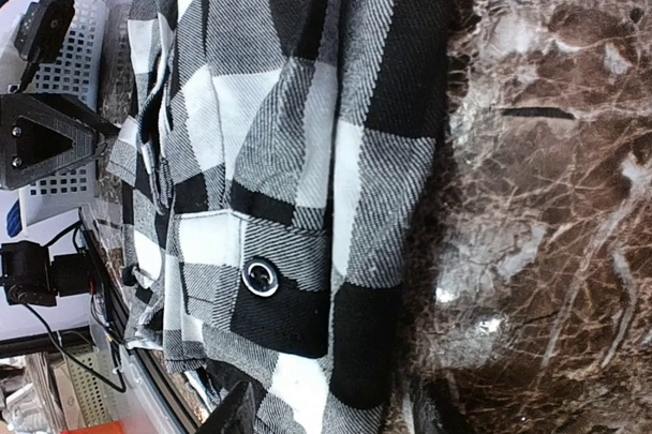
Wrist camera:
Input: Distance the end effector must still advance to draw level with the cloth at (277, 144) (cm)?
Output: 2.5 cm
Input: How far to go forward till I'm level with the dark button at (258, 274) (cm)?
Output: 2.3 cm
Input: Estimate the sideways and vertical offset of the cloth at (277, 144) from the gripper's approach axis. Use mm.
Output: 14 mm left, then 64 mm up
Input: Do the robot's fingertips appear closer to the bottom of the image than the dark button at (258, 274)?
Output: yes
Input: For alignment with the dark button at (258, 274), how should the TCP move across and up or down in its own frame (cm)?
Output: 2.2 cm left, then 2.6 cm up
